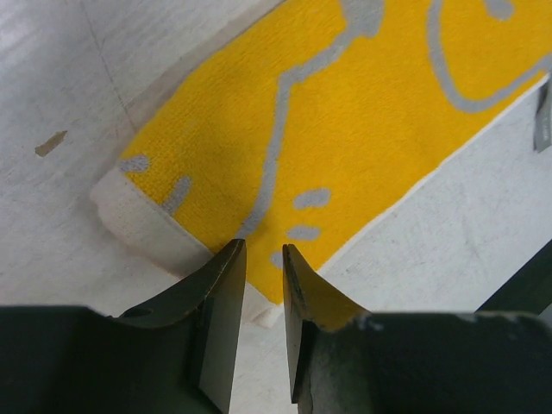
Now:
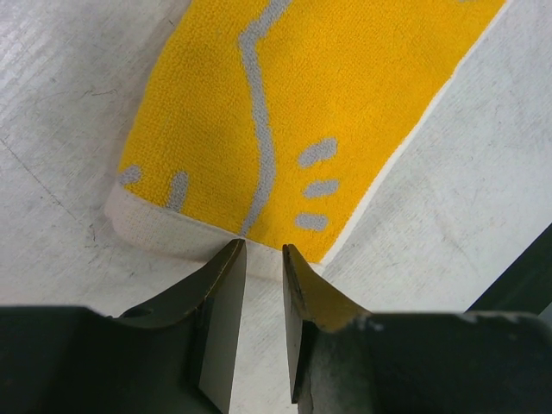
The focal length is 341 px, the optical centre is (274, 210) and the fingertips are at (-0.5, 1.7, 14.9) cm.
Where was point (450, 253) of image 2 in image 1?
[469, 257]
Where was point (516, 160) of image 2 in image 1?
[534, 176]
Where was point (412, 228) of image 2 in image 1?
[443, 230]
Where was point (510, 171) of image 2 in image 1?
[528, 185]
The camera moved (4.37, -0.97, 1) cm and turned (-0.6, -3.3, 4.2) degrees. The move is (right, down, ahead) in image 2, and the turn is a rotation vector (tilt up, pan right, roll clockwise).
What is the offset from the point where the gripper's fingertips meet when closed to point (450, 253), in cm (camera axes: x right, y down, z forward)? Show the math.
In image 1: (469, 257)
Lens distortion: small
Corrected for the turn = (469, 257) rotated by (0.6, 3.3, -4.2) degrees = (499, 239)
Disparity in x = 499 - 450 = 49 px
Pixels from centre = 499 - 274 = 225 px
Depth = (focal length * move right - pixels from centre * move ahead) / disparity = (341 * 4.37 - 225 * 1) / 49 = (1490.17 - 225) / 49 = 1265.17 / 49 = 25.8 cm
Right of the camera ~ 13.6 cm
Down from the camera ~ 3.2 cm
Offset = (right, down, depth) - fingertips = (13.6, 3.2, 25.8) - (-0.5, 1.7, 14.9) = (14.1, 1.5, 10.9) cm
Between the fingers? no
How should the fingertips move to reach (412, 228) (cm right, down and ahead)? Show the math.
In image 1: (443, 230)
Lens distortion: small
Corrected for the turn = (443, 230) rotated by (0.6, 3.3, -4.2) degrees = (469, 213)
Disparity in x = 469 - 412 = 57 px
Pixels from centre = 469 - 274 = 195 px
Depth = (focal length * move right - pixels from centre * move ahead) / disparity = (341 * 4.37 - 195 * 1) / 57 = (1490.17 - 195) / 57 = 1295.17 / 57 = 22.7 cm
Right of the camera = (x - centre x) * depth / focal length = (412 - 274) * 22.7 / 341 = 9.2 cm
Down from the camera = (y - centre y) * depth / focal length = (228 - 210) * 22.7 / 341 = 1.2 cm
Offset = (right, down, depth) - fingertips = (9.2, 1.2, 22.7) - (-0.5, 1.7, 14.9) = (9.7, -0.5, 7.8) cm
Between the fingers? no
